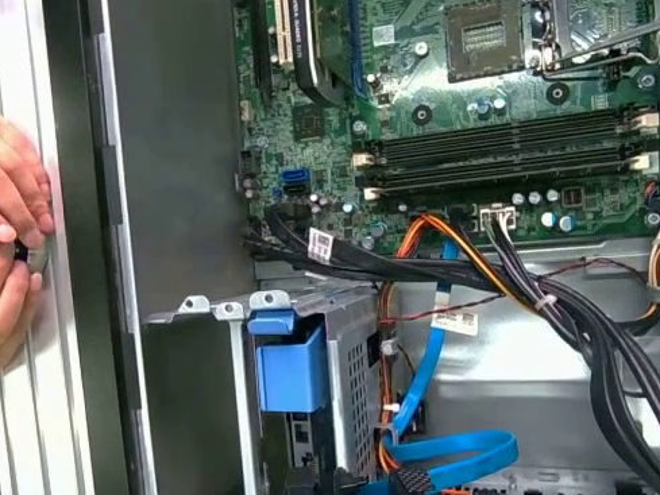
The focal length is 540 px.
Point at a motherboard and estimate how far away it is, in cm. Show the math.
Pixel: (452, 86)
Edge pixels: (240, 104), (659, 104)
Apparent size = 659 − 240 = 419 px
Actual size ≈ 24.4 cm
Distance from the camera = focal length × actual size / apparent size = 540 × 24.4 / 419 = 31.4 cm
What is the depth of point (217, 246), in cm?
31.8
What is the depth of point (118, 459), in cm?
22.0
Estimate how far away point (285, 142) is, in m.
0.352
